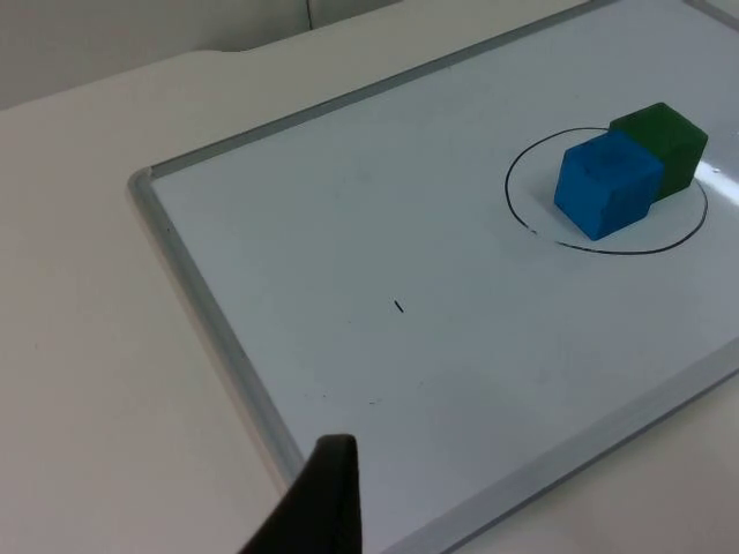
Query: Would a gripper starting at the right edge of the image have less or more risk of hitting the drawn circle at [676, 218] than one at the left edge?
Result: more
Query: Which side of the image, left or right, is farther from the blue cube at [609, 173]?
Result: left
